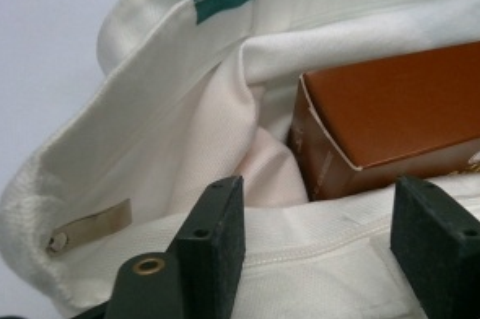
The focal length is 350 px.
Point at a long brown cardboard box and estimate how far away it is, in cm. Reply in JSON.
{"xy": [443, 103], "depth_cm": 14.1}
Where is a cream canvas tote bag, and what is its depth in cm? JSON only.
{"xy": [181, 135], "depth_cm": 12.9}
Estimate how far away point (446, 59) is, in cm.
15.4
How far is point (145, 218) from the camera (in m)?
0.119
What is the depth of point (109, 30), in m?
0.141
